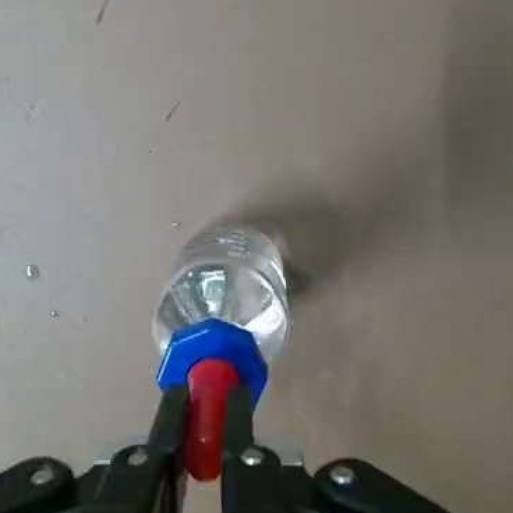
> If the hand keeps moving straight where it points, how far until the fingertips are level with the red dropper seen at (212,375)?
0.006 metres
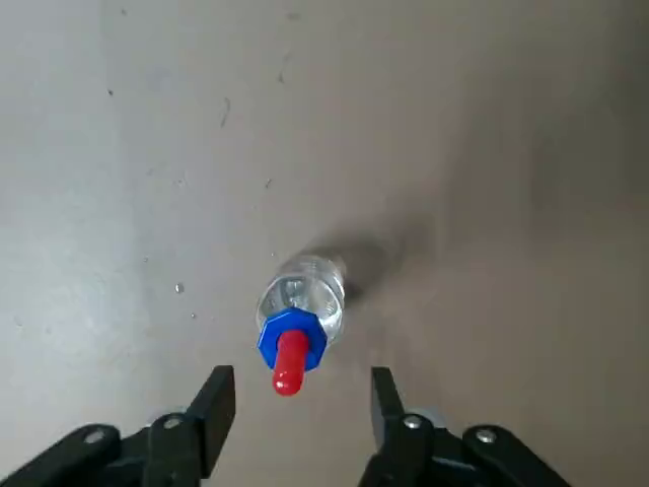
> If the hand keeps moving straight where it points, how far until the fingertips are level with the red dropper?
0.043 metres
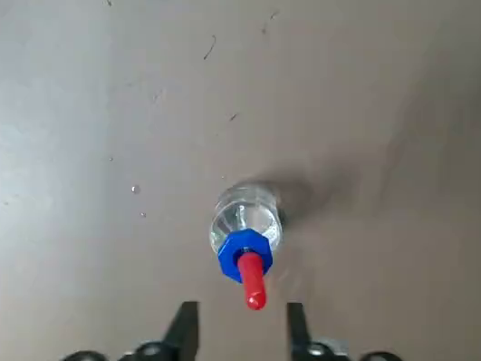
> If the hand keeps moving straight where it points, how far until the fingertips are level with the red dropper?
0.065 metres
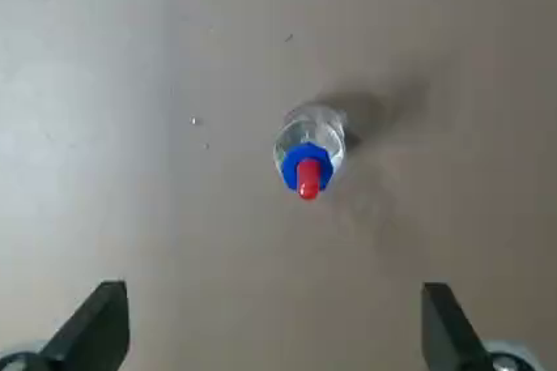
> If the hand keeps moving straight where it points, how far until the fingertips are level with the red dropper?
0.186 metres
